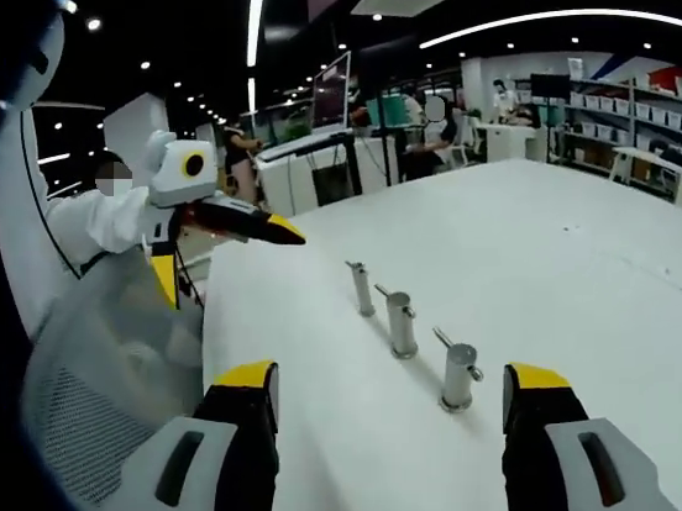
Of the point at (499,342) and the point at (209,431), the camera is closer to the point at (209,431).
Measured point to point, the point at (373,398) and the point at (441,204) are 46.1 centimeters apart.
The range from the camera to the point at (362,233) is 48.2 centimeters.
